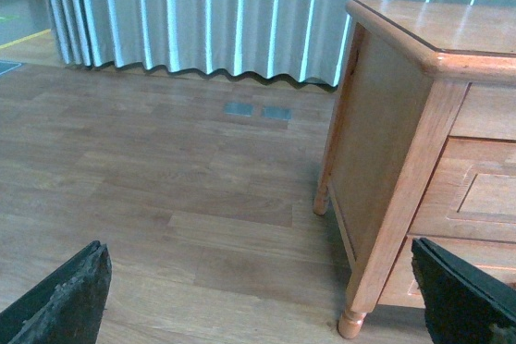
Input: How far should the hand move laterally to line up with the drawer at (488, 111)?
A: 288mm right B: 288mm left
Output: A: 288mm right
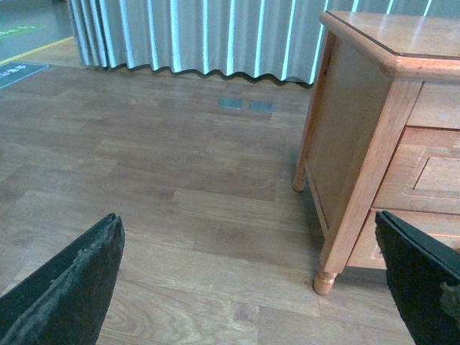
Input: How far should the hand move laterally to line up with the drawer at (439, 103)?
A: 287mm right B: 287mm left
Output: A: 287mm right
